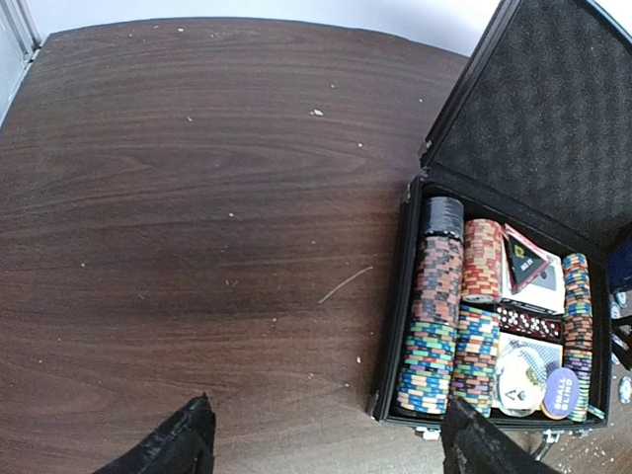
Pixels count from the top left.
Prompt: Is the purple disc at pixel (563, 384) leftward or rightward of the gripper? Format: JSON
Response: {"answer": "right"}

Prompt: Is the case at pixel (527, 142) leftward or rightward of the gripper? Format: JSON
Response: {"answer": "right"}

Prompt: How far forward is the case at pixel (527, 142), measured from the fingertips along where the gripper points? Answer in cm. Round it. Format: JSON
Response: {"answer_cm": 21}

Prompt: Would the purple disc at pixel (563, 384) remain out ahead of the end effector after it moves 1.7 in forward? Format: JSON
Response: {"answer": true}

